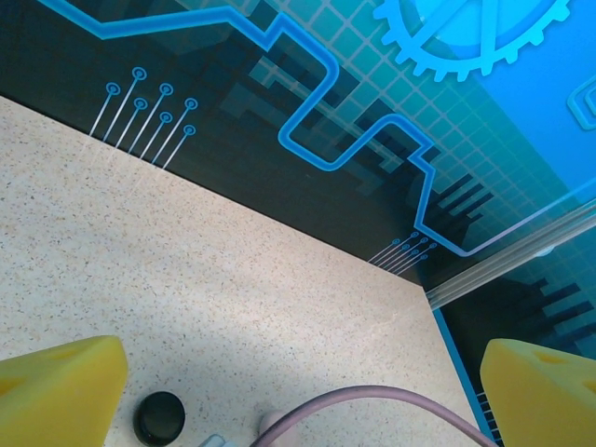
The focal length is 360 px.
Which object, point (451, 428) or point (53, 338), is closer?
point (53, 338)

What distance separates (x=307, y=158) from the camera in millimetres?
606

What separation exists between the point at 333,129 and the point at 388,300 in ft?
1.39

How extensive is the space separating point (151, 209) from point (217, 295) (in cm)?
15.4

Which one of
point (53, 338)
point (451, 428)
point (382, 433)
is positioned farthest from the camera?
point (451, 428)

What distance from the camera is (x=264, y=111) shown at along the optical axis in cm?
53.2

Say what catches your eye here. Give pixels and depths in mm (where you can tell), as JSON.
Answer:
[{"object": "purple cable", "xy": [372, 392]}, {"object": "dark wall", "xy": [307, 140], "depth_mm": 579}]

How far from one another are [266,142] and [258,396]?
363 millimetres

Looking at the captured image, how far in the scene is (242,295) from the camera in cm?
53.2

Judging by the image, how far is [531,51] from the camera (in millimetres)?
515

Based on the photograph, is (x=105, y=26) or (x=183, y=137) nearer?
(x=105, y=26)

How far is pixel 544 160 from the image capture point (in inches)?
26.80

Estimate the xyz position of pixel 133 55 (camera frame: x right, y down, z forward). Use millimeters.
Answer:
(-205, -209, 449)

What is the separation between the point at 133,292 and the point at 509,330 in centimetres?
81.8

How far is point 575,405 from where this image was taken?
0.218ft

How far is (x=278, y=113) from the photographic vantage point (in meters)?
0.54

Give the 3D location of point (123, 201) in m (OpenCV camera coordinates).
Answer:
(-0.235, -0.029, 0.487)

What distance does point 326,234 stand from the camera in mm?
756
